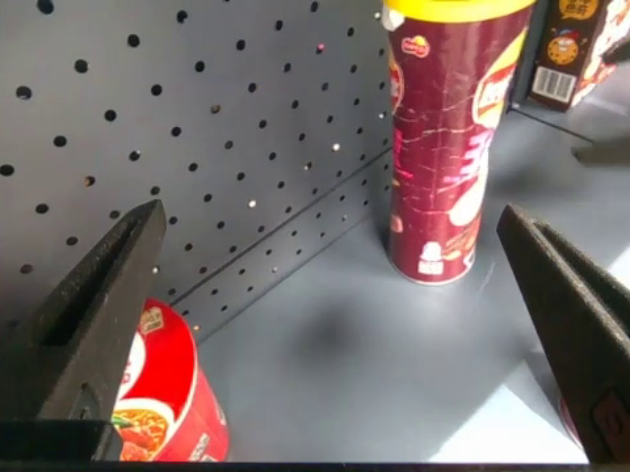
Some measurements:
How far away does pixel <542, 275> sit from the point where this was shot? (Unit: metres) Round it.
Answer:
0.11 metres
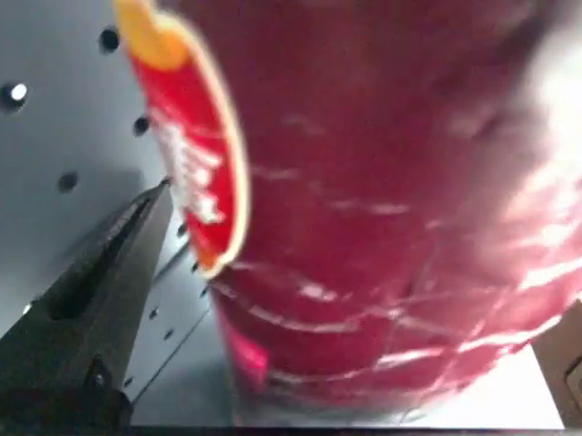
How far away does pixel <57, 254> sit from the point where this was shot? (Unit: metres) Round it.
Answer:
0.10 metres
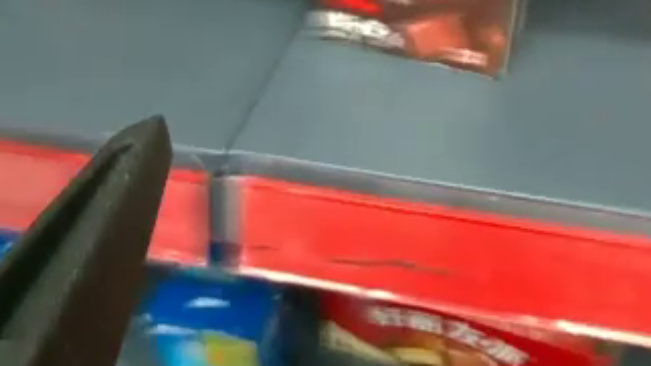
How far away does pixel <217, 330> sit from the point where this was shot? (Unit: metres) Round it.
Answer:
0.57 metres
